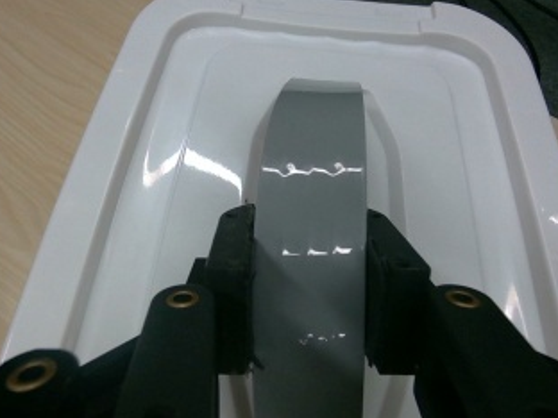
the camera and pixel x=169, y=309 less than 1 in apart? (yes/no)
No
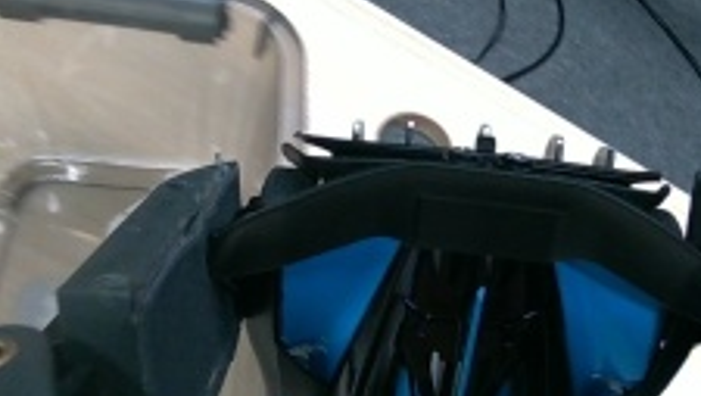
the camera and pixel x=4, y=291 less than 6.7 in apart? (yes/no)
No
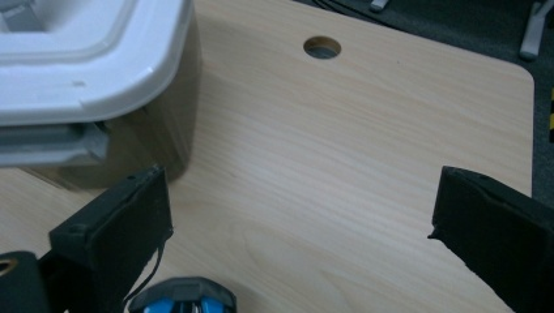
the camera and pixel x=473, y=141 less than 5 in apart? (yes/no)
No
